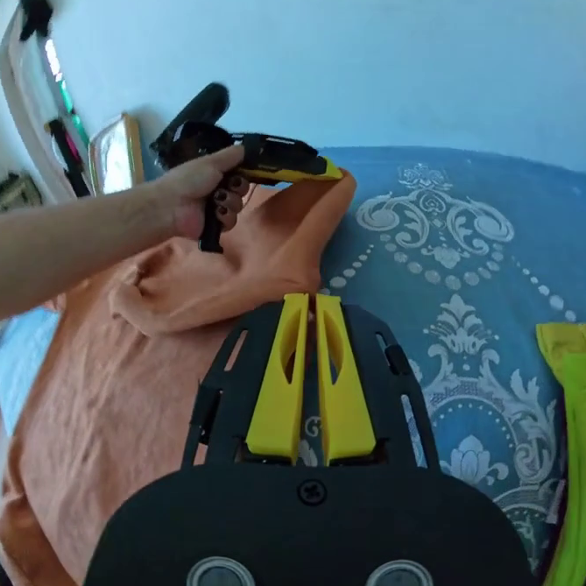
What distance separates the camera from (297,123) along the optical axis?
0.709 metres

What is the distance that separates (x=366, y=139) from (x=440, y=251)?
0.552 m

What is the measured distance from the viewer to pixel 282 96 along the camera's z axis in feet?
2.140

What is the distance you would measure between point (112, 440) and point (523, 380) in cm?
52.2

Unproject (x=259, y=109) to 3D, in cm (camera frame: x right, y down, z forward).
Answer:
(-12.4, -62.3, 70.9)

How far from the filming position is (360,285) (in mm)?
324

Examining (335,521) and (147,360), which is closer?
(335,521)

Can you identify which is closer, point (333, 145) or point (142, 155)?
point (333, 145)

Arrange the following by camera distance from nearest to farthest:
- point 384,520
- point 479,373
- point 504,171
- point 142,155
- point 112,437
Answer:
point 384,520
point 479,373
point 112,437
point 504,171
point 142,155

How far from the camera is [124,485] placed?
21.1 cm

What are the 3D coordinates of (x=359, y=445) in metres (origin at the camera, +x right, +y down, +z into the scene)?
(0.018, 0.041, 0.057)

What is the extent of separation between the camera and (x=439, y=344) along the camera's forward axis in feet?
0.779

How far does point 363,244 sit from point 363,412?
1.133 ft

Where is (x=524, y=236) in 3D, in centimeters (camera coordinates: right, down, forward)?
(39.3, -10.4, 29.8)

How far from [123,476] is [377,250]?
0.489m

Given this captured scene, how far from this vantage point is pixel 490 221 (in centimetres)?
34.2

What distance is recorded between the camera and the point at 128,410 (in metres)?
0.284

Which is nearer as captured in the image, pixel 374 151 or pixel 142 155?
pixel 374 151

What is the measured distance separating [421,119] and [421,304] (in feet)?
2.083

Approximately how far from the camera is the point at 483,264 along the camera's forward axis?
0.942 feet

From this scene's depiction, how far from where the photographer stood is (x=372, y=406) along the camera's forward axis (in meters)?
0.066

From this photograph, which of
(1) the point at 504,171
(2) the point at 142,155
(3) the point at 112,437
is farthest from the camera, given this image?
(2) the point at 142,155

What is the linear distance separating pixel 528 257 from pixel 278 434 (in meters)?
0.435
